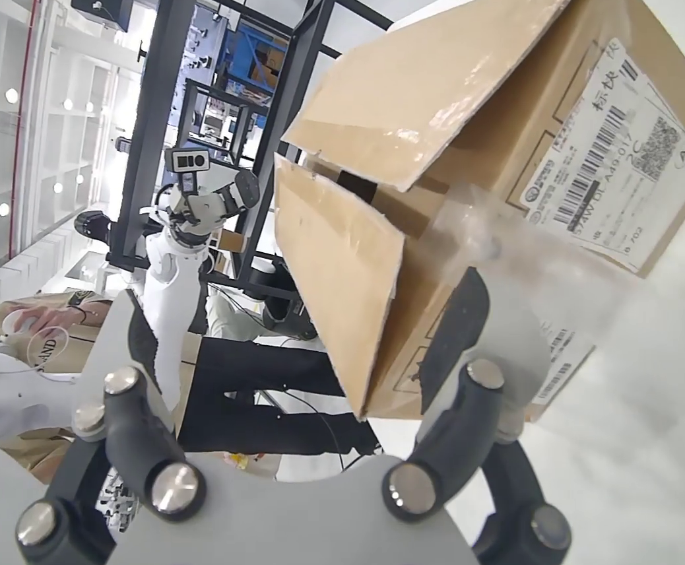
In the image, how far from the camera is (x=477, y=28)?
15.8cm

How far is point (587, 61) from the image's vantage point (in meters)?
0.14

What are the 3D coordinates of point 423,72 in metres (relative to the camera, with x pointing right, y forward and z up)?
(0.047, 0.177, 0.119)

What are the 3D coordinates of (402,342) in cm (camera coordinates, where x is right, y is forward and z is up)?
(3.1, 17.9, -3.5)

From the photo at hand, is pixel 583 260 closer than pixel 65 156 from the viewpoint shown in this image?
Yes

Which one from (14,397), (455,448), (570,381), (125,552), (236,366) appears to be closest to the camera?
(125,552)

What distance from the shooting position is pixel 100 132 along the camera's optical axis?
4456 millimetres

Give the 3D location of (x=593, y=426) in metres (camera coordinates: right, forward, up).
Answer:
(0.174, 0.234, -0.102)

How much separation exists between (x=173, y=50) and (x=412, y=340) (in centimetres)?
96.2

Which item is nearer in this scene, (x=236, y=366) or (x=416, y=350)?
(x=416, y=350)

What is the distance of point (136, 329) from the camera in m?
0.09

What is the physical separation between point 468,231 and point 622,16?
4.81 inches

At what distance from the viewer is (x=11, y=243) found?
410.5 centimetres

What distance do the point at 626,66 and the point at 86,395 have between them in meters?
0.25

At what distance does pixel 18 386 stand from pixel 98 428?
1.890 feet

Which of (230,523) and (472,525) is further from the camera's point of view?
(472,525)

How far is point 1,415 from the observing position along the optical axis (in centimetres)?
39.9

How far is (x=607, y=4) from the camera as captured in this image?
127 millimetres

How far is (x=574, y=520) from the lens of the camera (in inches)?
9.13

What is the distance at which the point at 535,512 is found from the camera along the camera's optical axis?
0.234 feet

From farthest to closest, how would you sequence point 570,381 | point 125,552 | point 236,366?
point 236,366, point 570,381, point 125,552

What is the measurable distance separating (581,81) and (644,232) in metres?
0.12

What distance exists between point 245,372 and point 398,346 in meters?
0.89
